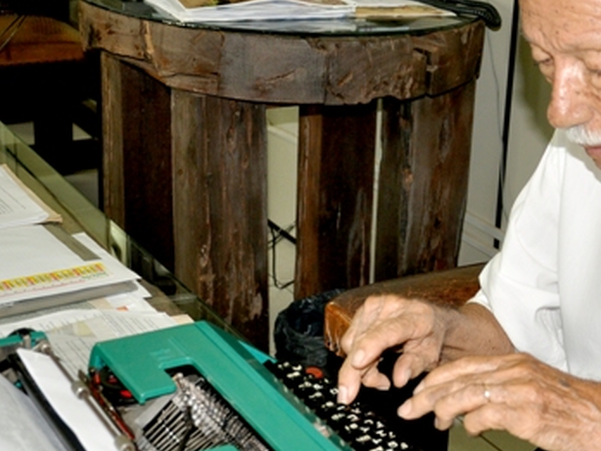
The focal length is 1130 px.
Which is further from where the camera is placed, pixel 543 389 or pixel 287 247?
pixel 287 247

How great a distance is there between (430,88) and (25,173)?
0.90m

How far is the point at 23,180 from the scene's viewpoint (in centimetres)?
193

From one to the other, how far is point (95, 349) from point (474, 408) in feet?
1.33

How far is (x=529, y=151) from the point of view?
3.00 meters

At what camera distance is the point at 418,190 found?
8.75 feet

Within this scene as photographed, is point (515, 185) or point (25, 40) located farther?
point (25, 40)

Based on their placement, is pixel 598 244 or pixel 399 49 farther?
pixel 399 49

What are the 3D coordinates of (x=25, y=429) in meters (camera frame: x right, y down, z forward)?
(-0.22, 0.16, 0.94)

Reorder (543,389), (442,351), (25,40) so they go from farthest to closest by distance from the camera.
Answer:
1. (25,40)
2. (442,351)
3. (543,389)

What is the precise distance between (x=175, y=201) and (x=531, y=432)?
1.60 meters

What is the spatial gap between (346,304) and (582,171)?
1.19 feet

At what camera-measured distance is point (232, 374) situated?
1117 millimetres

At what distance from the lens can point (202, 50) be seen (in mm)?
2301

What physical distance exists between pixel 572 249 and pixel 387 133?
1.29m

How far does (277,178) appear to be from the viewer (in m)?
4.08

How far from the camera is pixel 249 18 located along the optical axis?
2.36 metres

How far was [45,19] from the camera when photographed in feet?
12.9

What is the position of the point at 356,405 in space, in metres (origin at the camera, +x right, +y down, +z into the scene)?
(0.06, 0.18, 1.12)

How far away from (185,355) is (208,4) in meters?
1.36

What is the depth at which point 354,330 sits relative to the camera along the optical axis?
1319mm

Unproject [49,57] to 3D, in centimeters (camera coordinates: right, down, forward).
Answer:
(-79, -53, 370)

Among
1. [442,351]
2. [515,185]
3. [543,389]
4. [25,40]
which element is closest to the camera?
[543,389]
